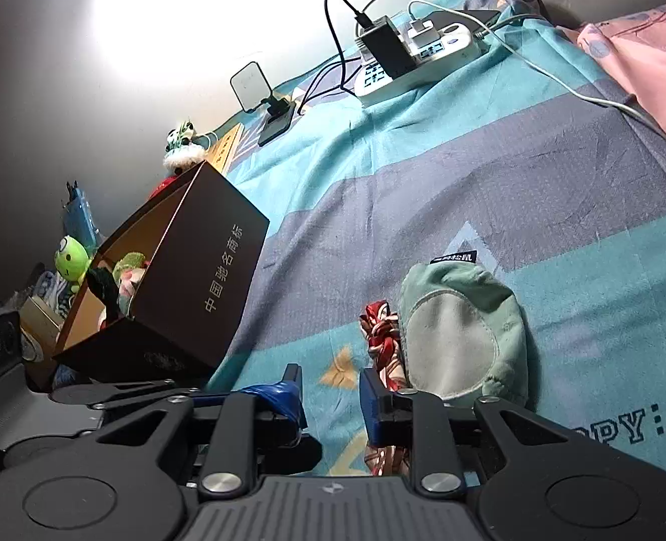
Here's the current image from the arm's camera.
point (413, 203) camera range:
294 mm.
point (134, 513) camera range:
42 mm.
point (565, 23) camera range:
493 mm.
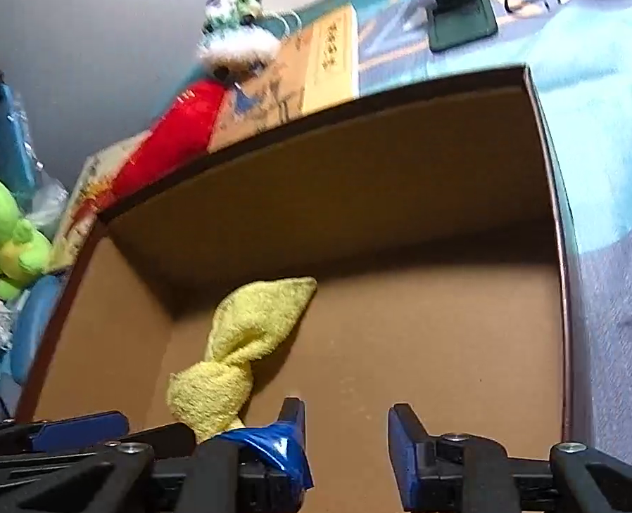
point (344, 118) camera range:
284 mm.
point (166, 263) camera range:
413 mm.
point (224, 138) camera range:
563 mm.
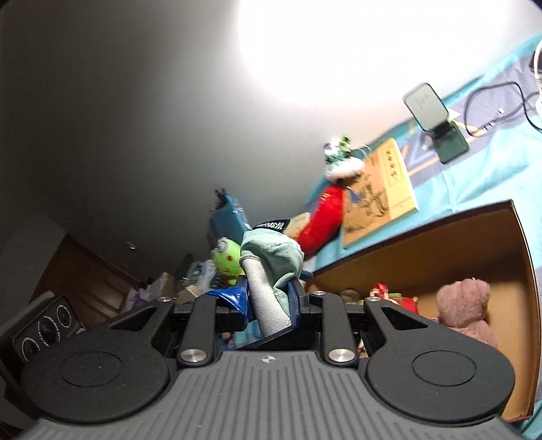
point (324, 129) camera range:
593 mm.
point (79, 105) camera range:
689 mm.
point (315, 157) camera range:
666 mm.
